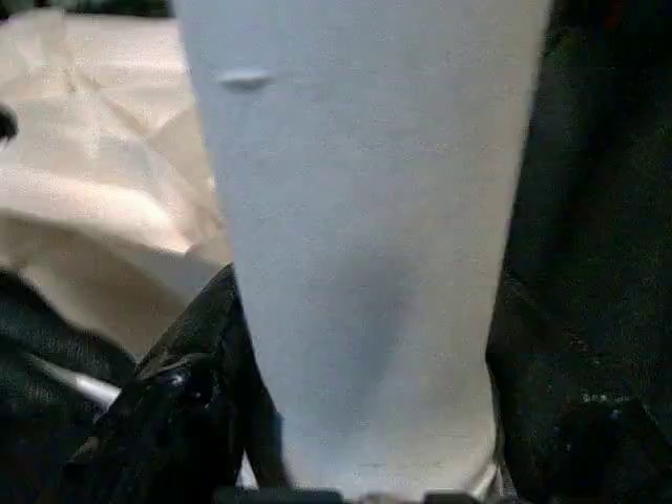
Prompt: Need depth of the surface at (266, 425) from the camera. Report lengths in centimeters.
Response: 7 cm

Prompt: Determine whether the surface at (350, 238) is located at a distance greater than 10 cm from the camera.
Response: no

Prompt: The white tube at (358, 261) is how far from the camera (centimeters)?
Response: 6 cm

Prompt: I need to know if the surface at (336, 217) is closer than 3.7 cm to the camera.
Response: no

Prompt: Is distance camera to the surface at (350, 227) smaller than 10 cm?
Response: yes

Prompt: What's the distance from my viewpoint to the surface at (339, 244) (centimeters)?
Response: 6 cm

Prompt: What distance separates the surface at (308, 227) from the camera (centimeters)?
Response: 6 cm

